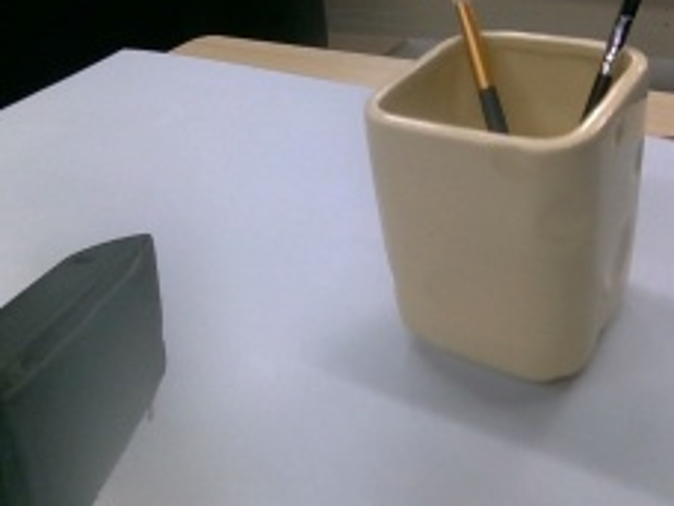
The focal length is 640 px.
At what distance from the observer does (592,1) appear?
137.8cm

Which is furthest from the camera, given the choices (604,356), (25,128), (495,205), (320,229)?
(25,128)

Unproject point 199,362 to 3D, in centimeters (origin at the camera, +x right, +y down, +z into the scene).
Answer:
(-6.1, 4.8, 29.5)

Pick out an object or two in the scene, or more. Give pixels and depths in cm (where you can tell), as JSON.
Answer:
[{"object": "black brush", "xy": [625, 13]}, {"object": "gold brush", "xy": [477, 48], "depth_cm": 24.8}]

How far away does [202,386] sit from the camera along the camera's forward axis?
0.932 ft

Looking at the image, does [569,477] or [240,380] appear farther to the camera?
[240,380]

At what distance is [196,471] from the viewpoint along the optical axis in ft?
0.821

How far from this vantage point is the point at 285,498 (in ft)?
0.767

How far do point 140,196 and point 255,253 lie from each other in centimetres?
11.4

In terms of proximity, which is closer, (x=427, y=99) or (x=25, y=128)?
(x=427, y=99)

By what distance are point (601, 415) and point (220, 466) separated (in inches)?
5.66

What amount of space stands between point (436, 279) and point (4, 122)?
0.471 meters

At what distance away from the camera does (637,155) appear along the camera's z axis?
8.59 inches

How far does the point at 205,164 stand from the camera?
44.1 centimetres

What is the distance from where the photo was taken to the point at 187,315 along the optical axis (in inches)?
12.67

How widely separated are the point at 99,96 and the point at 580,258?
19.29 inches

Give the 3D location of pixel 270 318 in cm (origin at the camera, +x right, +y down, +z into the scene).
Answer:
(-3.1, 3.0, 30.9)

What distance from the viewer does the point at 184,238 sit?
1.230 feet
